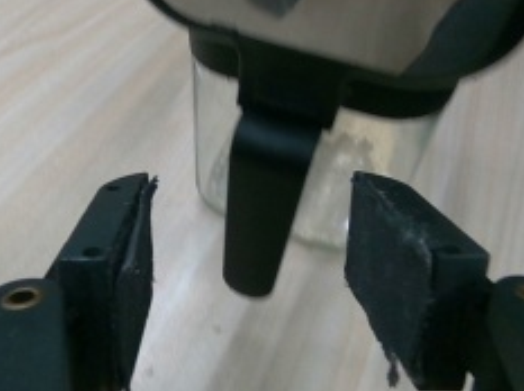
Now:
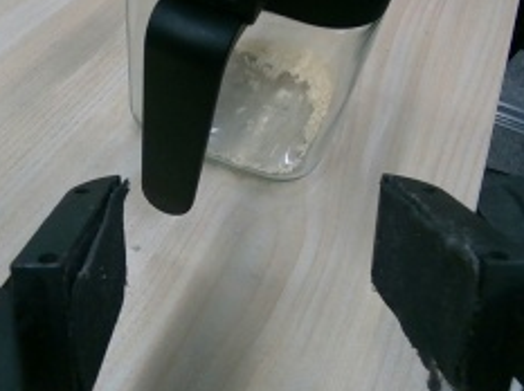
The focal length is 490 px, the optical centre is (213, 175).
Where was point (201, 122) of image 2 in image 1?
[285, 220]
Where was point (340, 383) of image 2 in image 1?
out of view
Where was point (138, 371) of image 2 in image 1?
out of view
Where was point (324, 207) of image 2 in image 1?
hidden
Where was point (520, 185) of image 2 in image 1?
out of view
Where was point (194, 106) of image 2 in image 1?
[278, 207]
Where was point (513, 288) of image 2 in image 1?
on the gripper
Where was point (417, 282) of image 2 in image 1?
on the gripper
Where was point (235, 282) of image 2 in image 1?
[316, 359]
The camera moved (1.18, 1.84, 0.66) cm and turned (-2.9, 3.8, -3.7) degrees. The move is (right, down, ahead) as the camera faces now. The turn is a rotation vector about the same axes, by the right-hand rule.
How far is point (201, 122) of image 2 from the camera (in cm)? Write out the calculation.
Same point in image 1: (285, 220)
Lens distortion: small
With the camera's turn undone = (285, 220) rotated by (2.9, -3.8, 3.7) degrees = (250, 198)
Parallax in y = 198 − 122 = 76 px
Pixels from centre = 198 − 175 = 23 px
Depth = (focal length × move down − pixels from centre × move ahead) / parallax = (490 × 1.84 − 23 × 0.66) / 76 = (901.6 − 15.18) / 76 = 886.42 / 76 = 11.7 cm
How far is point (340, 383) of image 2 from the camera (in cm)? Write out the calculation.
Same point in image 1: out of view, so can't triangulate
Depth ≈ 13.3 cm
